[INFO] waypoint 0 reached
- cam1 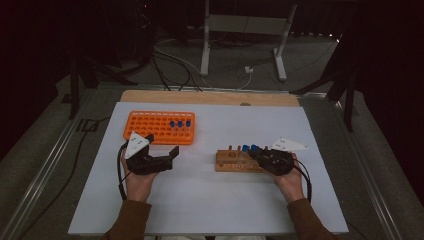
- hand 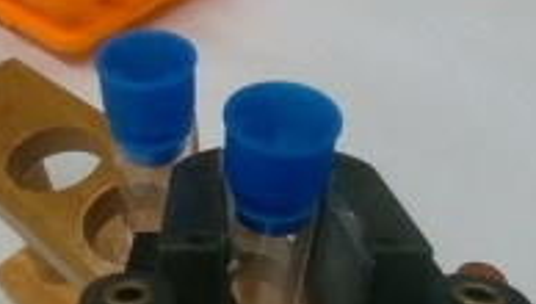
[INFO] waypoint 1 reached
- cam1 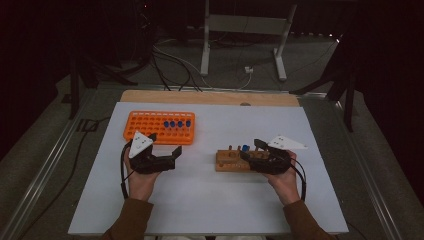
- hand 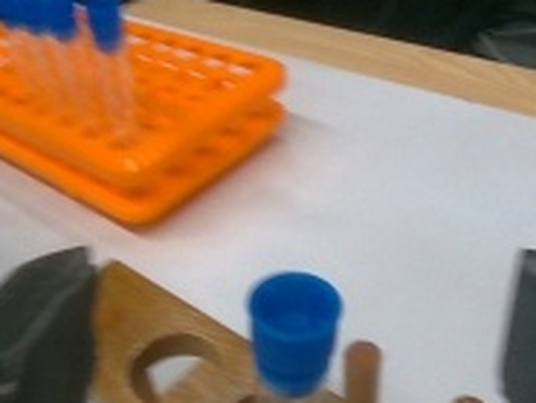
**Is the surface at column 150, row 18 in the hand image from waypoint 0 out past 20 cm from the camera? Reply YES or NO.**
YES

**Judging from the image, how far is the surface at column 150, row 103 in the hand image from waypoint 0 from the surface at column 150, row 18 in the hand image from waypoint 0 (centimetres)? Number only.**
26.0

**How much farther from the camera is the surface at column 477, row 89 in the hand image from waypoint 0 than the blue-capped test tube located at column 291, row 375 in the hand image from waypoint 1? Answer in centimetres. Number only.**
17.8

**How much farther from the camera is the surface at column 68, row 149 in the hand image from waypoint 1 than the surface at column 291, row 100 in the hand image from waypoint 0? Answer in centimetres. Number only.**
24.0

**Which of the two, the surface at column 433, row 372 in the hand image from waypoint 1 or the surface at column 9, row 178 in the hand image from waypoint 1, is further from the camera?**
surface at column 9, row 178 in the hand image from waypoint 1

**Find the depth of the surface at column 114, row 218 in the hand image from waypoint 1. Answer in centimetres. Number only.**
34.0

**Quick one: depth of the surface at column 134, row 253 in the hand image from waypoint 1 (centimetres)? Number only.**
31.5

